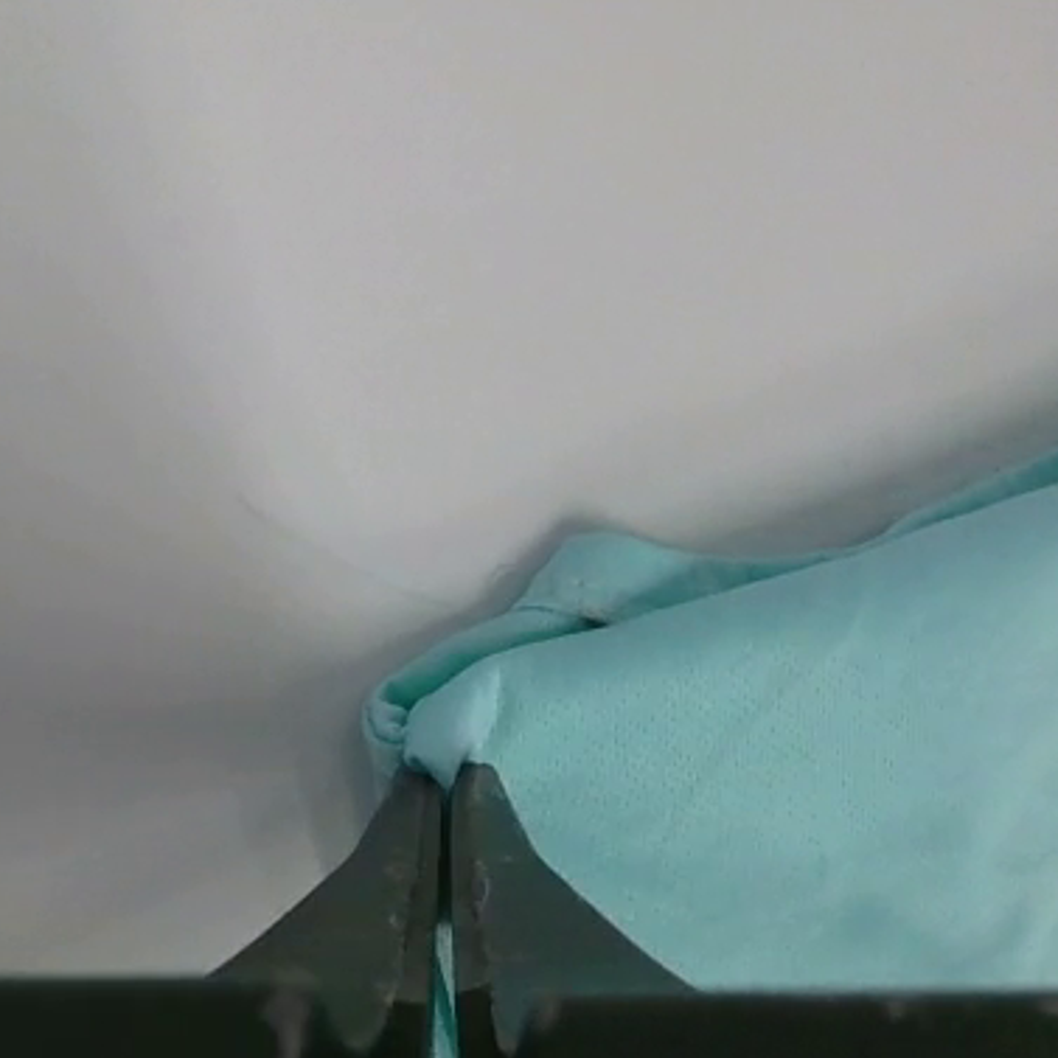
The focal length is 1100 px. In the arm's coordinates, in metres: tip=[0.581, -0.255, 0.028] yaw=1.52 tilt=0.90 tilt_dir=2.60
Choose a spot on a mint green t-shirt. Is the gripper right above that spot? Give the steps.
Mint green t-shirt: pixel (899, 767)
Where the gripper would land: (409, 779)
Gap right in the image ≈ 0.093 m
Gap up in the image ≈ -0.007 m
Image right, in the arm's axes = (cos(yaw), sin(yaw)) = (cos(1.52), sin(1.52)) = (0.051, 0.999)
Image up, in the arm's axes = (-sin(yaw), cos(yaw)) = (-0.999, 0.051)
Move = gap right × image right + gap up × image up = 0.093 × (0.051, 0.999) + (-0.007) × (-0.999, 0.051) = (0.012, 0.093) m
Goal = tip + move = (0.581, -0.255) + (0.012, 0.093) = (0.593, -0.162) m
Length of the move = √(0.012² + 0.093²) = 0.094 m
Lined up (within 0.02 m)? 0.094 ≥ 0.02, so no
